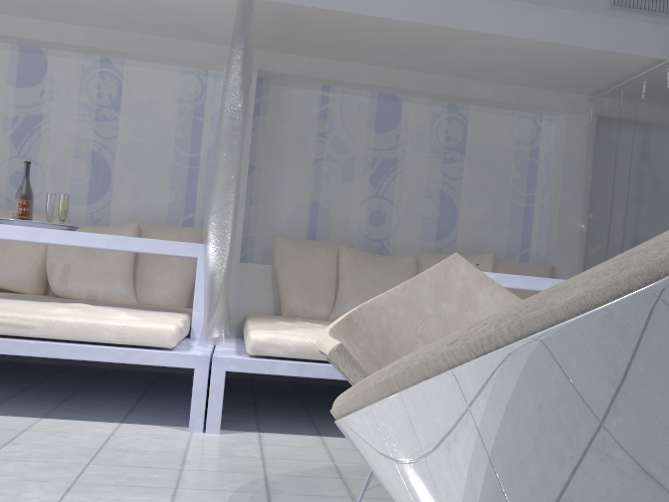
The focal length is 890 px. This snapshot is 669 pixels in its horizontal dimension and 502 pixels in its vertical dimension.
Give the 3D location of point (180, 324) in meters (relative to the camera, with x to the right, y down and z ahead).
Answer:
(-0.62, 0.30, 3.65)

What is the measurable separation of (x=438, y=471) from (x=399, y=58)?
472 cm

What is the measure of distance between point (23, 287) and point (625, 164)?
351cm

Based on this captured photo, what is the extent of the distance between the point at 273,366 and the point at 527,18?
7.94ft

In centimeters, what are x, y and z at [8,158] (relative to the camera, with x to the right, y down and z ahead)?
(-196, -56, 555)

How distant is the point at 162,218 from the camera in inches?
222

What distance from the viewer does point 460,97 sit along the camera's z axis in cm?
570

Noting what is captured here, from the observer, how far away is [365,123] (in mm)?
5791

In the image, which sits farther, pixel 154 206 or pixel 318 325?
pixel 154 206

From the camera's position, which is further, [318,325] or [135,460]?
[318,325]

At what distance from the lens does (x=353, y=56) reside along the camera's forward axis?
5.44m

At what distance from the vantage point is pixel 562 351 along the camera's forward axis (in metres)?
0.72

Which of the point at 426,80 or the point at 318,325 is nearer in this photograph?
the point at 318,325

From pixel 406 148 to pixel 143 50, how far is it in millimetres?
1725

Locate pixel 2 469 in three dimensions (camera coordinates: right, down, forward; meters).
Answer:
(-0.94, 0.62, 2.58)

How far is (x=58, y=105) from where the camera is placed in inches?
220

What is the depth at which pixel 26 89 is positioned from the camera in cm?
557

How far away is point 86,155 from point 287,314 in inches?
62.4

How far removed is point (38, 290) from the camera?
523cm

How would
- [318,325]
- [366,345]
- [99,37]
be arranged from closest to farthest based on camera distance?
[366,345] < [318,325] < [99,37]

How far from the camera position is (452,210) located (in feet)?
19.2

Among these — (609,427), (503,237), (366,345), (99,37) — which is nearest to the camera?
(609,427)

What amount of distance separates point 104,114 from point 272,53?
1.10 meters
